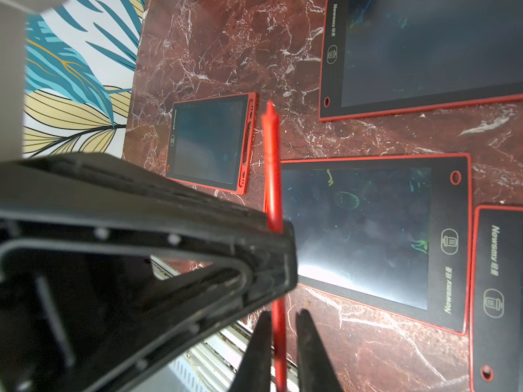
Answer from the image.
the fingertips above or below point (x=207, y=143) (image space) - below
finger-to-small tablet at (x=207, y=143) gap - 14.1 inches
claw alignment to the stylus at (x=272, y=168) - 0.1 inches to the left; 2.5 inches up
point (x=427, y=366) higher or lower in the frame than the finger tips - lower
